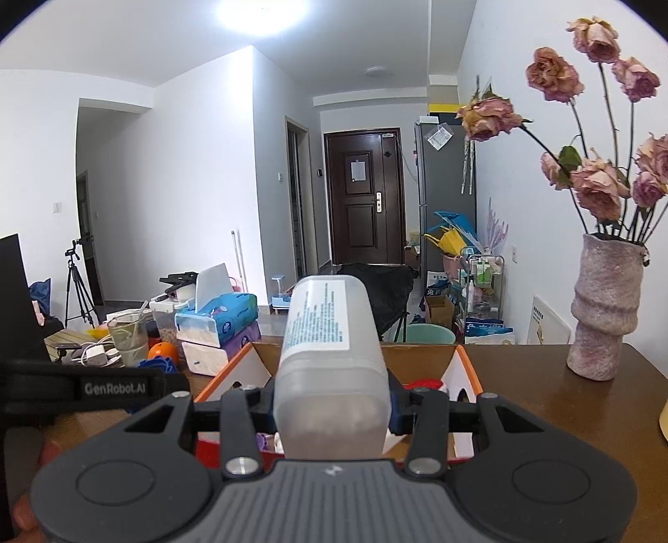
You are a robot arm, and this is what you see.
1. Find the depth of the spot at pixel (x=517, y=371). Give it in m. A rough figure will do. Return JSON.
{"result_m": 0.5}
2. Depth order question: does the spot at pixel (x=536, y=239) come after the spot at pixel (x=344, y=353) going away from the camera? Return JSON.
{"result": true}
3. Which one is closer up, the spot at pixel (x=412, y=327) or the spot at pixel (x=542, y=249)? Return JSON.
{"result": "spot at pixel (x=542, y=249)"}
